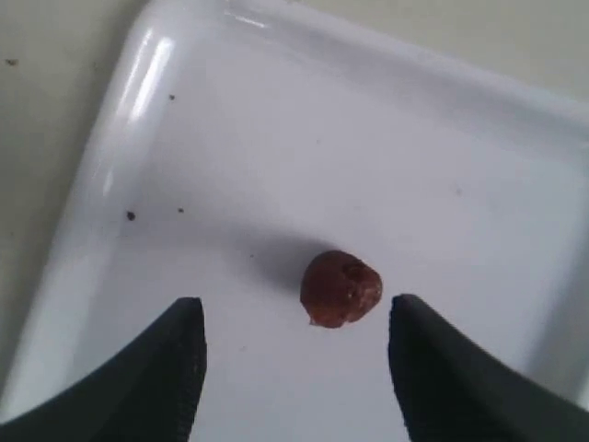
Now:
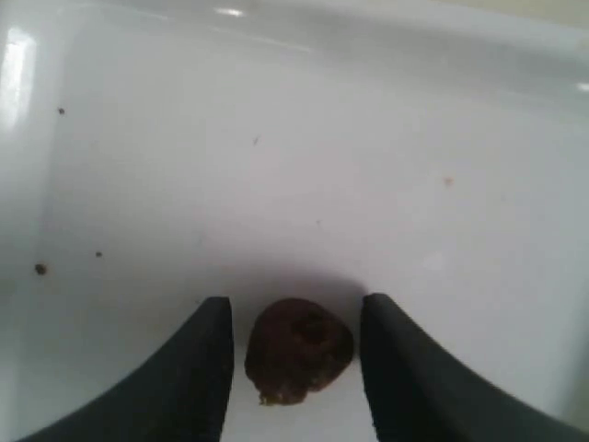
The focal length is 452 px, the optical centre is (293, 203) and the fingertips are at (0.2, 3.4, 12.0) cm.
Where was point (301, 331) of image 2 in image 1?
[346, 272]
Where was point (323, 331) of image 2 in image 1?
[362, 274]
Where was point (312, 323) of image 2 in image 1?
[354, 268]
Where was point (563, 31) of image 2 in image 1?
[537, 94]
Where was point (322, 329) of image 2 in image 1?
[361, 272]
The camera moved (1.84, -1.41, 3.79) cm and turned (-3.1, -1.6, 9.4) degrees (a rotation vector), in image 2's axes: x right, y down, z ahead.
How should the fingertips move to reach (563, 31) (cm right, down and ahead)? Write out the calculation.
In image 1: (537, 94)
Lens distortion: too large to triangulate
Depth by eye ≈ 10.4 cm
Right of the camera = (x - centre x) · depth / focal length = (563 - 293) · 10.4 / 452 = 6.2 cm
Down from the camera = (y - centre y) · depth / focal length = (31 - 203) · 10.4 / 452 = -4.0 cm
Offset = (right, down, depth) - fingertips = (6.2, -4.0, 10.4) - (0.2, 3.4, 12.0) = (6.0, -7.4, -1.6) cm
Would the fingertips close on that exact spot? no
